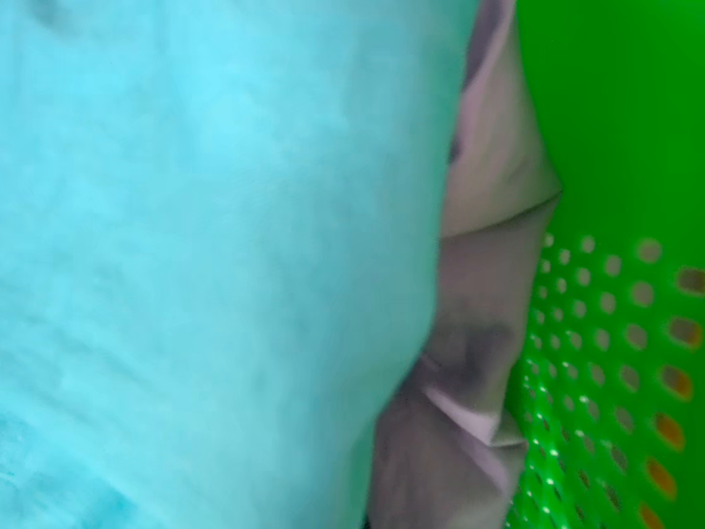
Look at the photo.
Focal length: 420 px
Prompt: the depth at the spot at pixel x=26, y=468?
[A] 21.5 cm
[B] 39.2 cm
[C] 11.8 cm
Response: [C] 11.8 cm

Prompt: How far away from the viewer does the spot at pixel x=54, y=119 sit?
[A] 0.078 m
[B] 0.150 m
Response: [A] 0.078 m

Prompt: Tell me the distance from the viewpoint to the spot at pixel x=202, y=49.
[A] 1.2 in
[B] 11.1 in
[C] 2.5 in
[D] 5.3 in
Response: [C] 2.5 in

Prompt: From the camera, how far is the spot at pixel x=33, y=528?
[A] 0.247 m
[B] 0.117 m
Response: [B] 0.117 m

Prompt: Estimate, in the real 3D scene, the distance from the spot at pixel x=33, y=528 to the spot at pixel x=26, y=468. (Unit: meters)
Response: 0.016 m

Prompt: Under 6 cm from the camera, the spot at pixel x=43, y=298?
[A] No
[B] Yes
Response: [A] No

